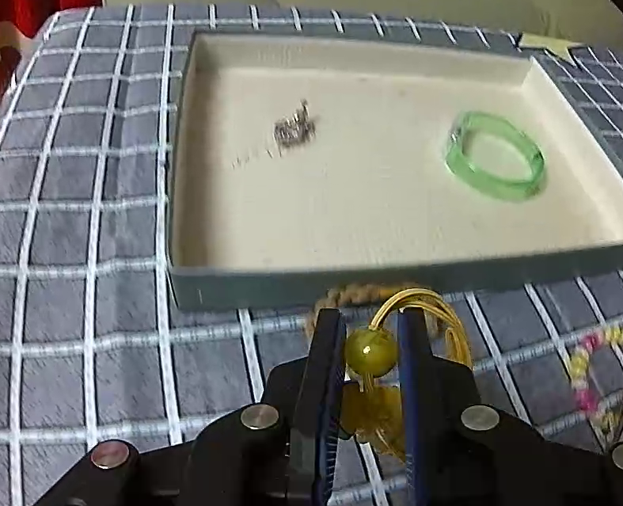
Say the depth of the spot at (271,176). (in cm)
28.6 cm.
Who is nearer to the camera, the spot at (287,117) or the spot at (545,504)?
The spot at (545,504).
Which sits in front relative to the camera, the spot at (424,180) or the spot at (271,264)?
The spot at (271,264).
